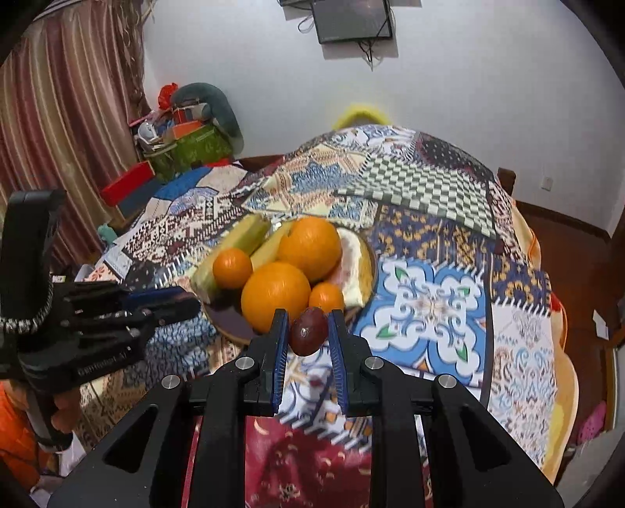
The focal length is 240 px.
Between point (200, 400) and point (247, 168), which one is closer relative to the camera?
point (200, 400)

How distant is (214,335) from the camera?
219mm

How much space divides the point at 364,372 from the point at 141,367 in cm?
23.1

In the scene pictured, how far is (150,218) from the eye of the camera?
871 mm

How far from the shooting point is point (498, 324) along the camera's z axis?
17.6 centimetres

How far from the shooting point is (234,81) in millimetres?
1248

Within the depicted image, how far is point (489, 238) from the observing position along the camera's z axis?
0.272 meters

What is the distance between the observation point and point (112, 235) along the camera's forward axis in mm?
1164

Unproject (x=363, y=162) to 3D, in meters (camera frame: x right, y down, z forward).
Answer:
(0.122, -0.203, 0.470)

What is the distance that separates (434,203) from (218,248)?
0.301 m

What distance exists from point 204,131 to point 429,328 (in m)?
1.701

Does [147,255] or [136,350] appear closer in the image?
[136,350]

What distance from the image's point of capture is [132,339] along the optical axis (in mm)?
101

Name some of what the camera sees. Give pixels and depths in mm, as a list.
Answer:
- oranges (275,297): 184 mm
- plate (234,328): 209 mm

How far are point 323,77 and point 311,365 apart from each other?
1437 mm

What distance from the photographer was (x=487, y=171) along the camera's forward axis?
0.412 metres

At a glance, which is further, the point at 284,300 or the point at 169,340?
the point at 169,340

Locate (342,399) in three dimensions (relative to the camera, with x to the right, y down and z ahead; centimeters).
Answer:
(1.2, 4.6, 7.0)
